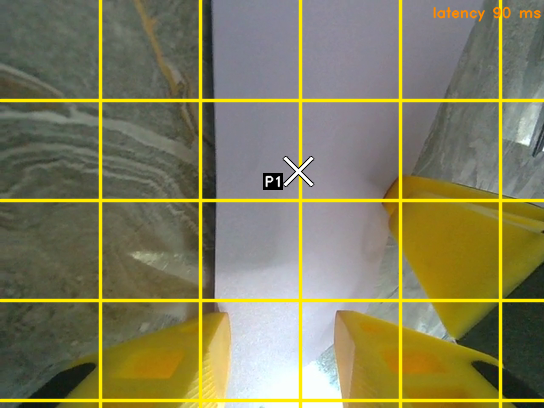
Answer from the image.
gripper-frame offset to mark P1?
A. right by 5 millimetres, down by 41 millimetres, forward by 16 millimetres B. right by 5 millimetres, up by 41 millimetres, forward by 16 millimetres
B.
